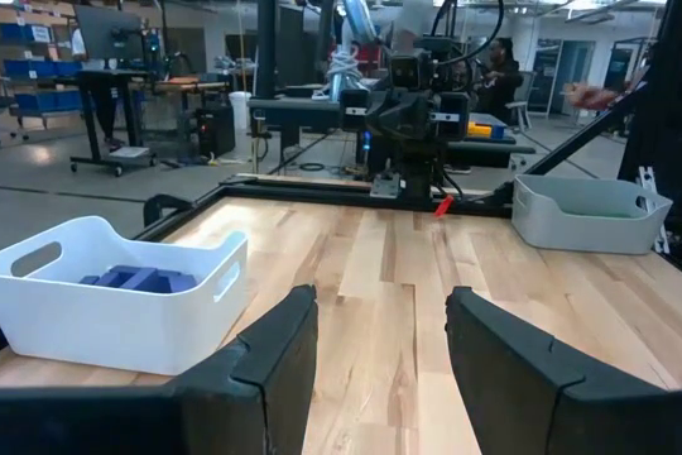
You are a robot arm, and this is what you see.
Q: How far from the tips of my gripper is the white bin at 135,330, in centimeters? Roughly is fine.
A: approx 27cm
